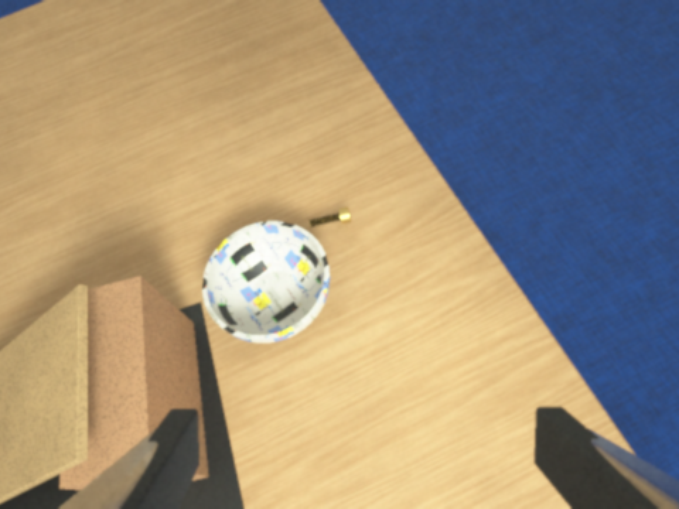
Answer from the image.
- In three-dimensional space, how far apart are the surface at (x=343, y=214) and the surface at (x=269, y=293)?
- 10.5 cm
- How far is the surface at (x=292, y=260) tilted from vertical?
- 54 deg
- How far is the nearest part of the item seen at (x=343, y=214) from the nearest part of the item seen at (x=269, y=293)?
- 2.7 cm
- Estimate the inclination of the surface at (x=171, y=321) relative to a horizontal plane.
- 90 deg
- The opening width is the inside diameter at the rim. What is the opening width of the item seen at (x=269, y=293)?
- 10.6 cm
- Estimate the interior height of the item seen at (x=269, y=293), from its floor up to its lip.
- 4.0 cm
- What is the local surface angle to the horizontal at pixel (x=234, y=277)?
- 43 deg
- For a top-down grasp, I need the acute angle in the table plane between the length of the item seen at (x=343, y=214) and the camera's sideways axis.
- 11 deg
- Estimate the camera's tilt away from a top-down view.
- 27 deg
